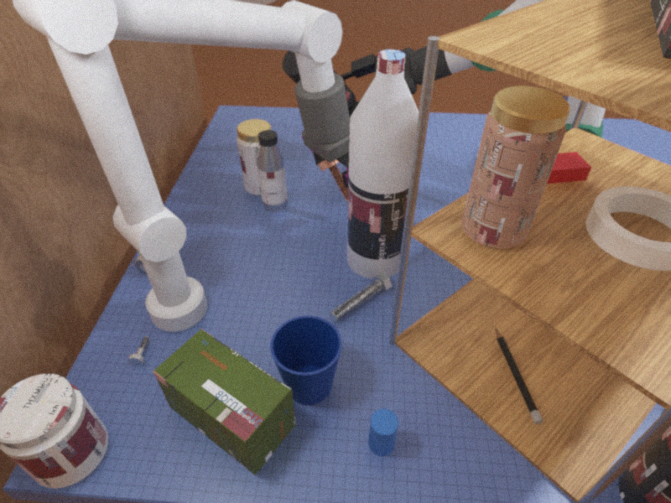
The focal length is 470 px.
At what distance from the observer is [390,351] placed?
1.967 ft

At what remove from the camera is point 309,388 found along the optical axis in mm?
508

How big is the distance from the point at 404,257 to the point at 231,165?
0.533 meters

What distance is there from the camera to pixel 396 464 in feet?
1.627

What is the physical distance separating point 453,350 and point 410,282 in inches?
5.16

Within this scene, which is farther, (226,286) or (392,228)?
(226,286)

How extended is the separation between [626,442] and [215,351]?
45.7 centimetres

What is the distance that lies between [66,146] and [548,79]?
0.589 m

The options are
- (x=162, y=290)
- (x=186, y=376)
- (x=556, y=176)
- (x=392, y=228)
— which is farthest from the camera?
(x=392, y=228)

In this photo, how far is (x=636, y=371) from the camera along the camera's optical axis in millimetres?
355

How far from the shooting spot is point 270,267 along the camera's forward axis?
2.331ft

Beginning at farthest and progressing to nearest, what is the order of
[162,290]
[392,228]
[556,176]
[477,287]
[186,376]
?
1. [477,287]
2. [392,228]
3. [162,290]
4. [556,176]
5. [186,376]

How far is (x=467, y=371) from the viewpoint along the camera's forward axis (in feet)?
1.873

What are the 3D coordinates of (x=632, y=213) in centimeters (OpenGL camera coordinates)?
(31.6, 4.1, -49.6)

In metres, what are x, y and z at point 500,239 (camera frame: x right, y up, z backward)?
(0.155, 0.011, -0.440)

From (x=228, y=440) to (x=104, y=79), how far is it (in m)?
0.358

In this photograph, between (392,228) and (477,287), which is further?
(477,287)

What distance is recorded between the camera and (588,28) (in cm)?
36.4

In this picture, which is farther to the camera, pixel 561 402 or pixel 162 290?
pixel 162 290

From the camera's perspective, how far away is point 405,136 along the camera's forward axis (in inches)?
21.14

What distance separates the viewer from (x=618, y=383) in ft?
1.833

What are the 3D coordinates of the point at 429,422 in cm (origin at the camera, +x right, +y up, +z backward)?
(10.6, -19.4, -53.0)

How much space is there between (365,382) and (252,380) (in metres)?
0.151
